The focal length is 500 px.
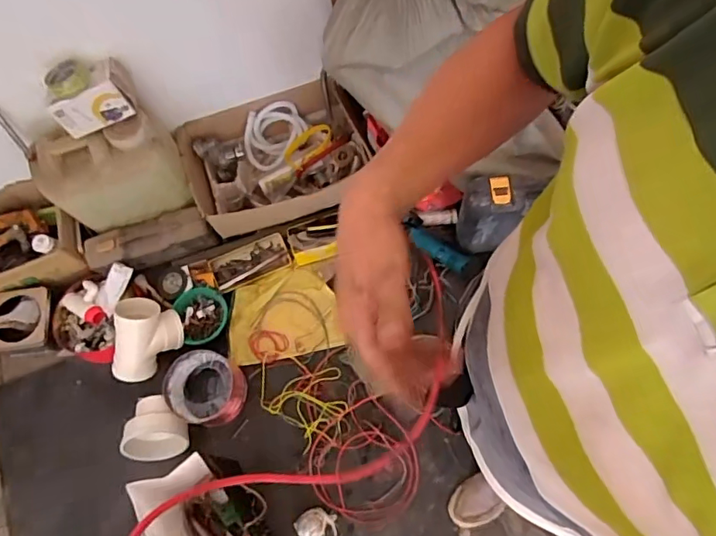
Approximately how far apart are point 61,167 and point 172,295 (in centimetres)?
46.1

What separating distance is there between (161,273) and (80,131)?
0.471m

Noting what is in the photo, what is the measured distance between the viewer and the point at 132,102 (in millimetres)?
1227

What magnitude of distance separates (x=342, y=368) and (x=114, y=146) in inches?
33.26

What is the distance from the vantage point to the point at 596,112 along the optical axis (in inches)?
10.67

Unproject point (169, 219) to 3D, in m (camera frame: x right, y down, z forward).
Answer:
(-0.545, -0.140, 1.448)

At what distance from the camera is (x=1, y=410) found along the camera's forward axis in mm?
1331

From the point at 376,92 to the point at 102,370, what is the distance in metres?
1.144

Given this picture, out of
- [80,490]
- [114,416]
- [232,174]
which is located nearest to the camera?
[80,490]

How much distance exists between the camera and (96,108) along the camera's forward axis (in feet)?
3.986

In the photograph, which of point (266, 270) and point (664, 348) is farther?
point (266, 270)

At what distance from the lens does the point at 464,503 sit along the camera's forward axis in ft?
4.255

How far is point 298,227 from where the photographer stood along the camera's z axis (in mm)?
1554

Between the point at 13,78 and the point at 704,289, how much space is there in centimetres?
151.2

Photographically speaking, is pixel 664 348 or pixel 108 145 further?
pixel 108 145

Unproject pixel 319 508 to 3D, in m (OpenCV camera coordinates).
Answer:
(-0.100, 0.625, 1.304)

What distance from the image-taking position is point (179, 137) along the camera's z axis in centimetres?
148.1

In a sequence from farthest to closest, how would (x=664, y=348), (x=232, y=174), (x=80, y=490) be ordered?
(x=232, y=174), (x=80, y=490), (x=664, y=348)

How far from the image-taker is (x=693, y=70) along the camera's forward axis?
214 mm

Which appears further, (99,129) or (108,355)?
(108,355)

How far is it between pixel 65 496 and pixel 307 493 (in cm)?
59.4

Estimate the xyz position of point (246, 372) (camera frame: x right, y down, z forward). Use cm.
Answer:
(-32.0, 30.2, 144.5)

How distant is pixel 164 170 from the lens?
1.398 metres
